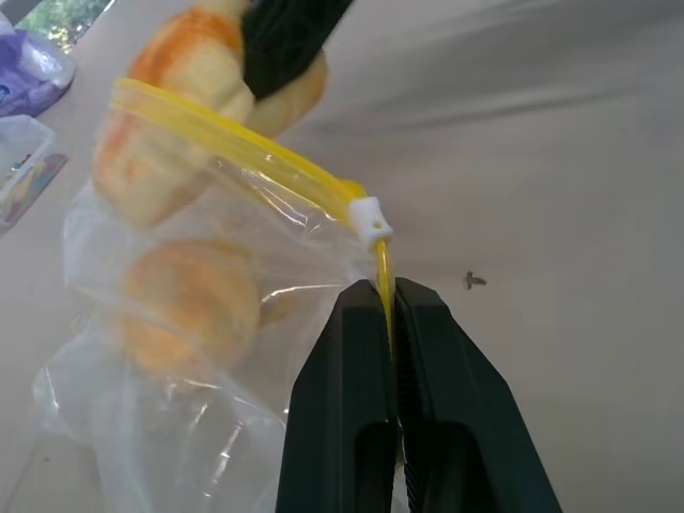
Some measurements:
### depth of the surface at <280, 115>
Looks like 6.2 in.

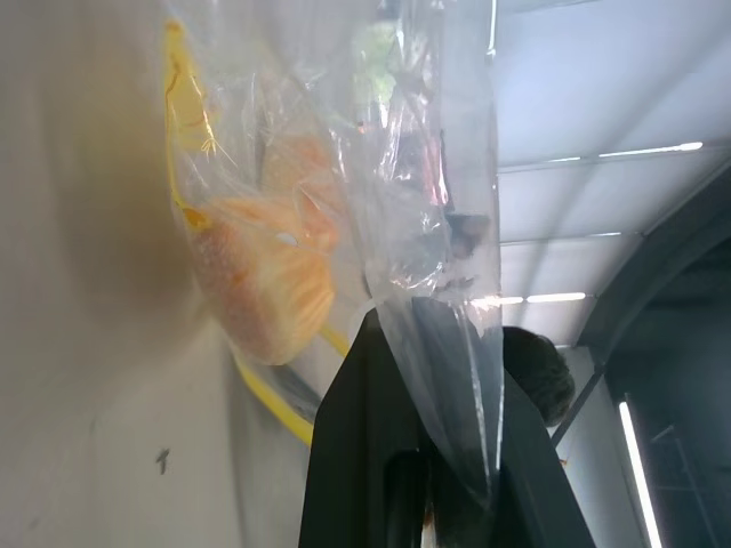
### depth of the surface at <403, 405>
Looks like 2.5 in.

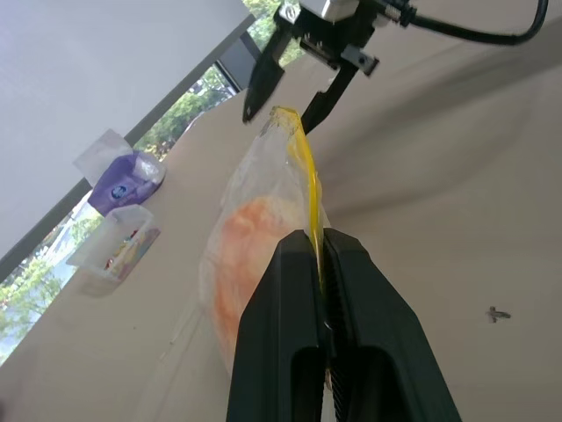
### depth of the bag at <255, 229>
Looks like 5.9 in.

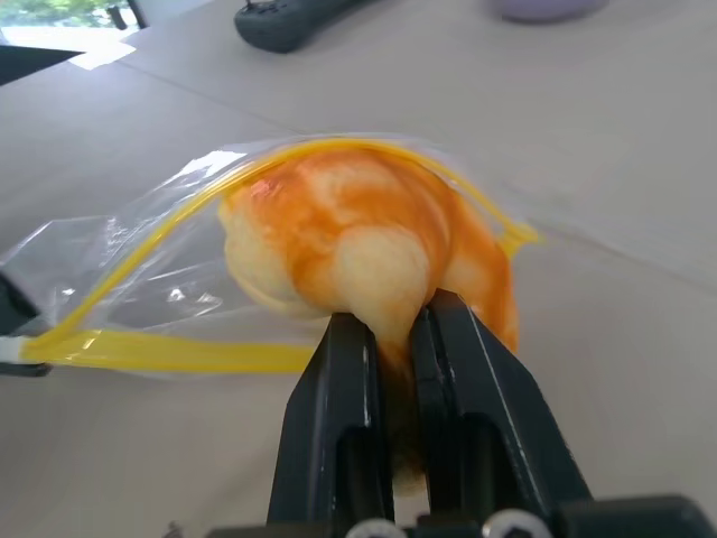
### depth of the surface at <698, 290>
Looks like 7.1 in.

